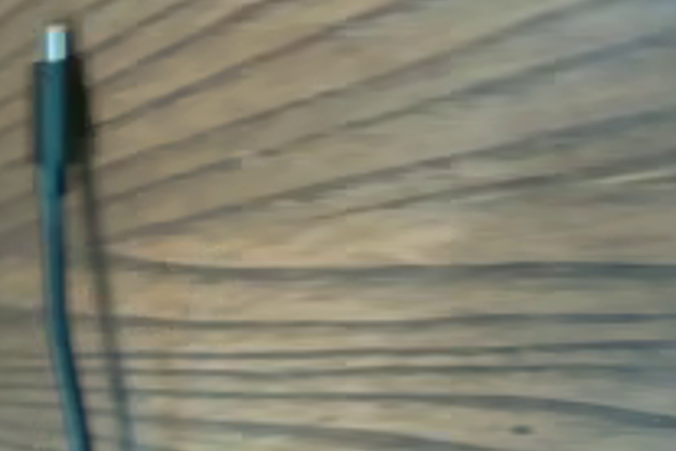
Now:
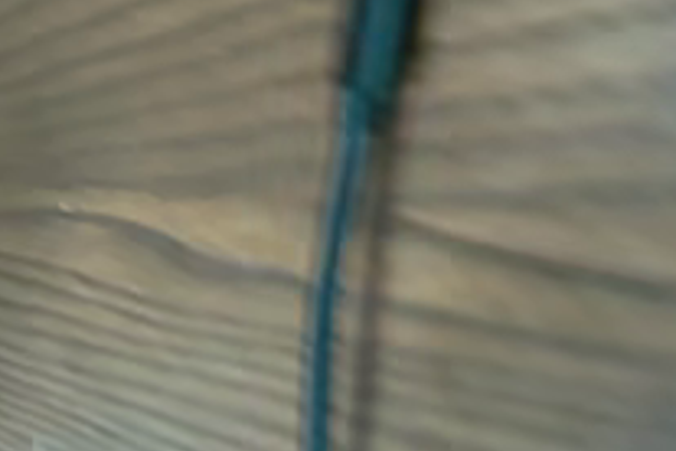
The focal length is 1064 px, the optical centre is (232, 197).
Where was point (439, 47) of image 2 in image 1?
[101, 124]
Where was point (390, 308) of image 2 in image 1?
[119, 324]
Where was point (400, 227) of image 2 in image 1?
[110, 261]
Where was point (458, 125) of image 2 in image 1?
[126, 179]
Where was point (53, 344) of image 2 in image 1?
out of view
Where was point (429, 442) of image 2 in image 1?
[167, 421]
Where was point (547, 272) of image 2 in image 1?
[203, 277]
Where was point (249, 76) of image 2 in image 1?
out of view
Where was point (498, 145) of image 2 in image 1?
[153, 189]
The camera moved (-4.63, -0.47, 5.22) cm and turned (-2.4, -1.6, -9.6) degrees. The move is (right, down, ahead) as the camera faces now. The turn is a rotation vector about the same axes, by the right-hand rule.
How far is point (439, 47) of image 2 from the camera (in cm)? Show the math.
Match in image 1: (101, 124)
Lens distortion: small
Corrected for the turn = (101, 124) rotated by (2.4, 1.6, 9.6) degrees = (148, 61)
Shift in x = 148 - 439 = -291 px
Pixels from centre = 148 - 232 = -84 px
Depth = (focal length × move right - pixels from centre × move ahead) / shift = (1064 × (-4.63) - (-84) × 5.22) / (-291) = (-4926.32 - (-438.48)) / (-291) = -4487.84 / (-291) = 15.4 cm
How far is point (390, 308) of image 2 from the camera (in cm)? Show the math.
Match in image 1: (119, 324)
Lens distortion: small
Corrected for the turn = (119, 324) rotated by (2.4, 1.6, 9.6) degrees = (133, 261)
Shift in x = 133 - 390 = -257 px
Pixels from centre = 133 - 232 = -99 px
Depth = (focal length × move right - pixels from centre × move ahead) / shift = (1064 × (-4.63) - (-99) × 5.22) / (-257) = (-4926.32 - (-516.78)) / (-257) = -4409.54 / (-257) = 17.2 cm
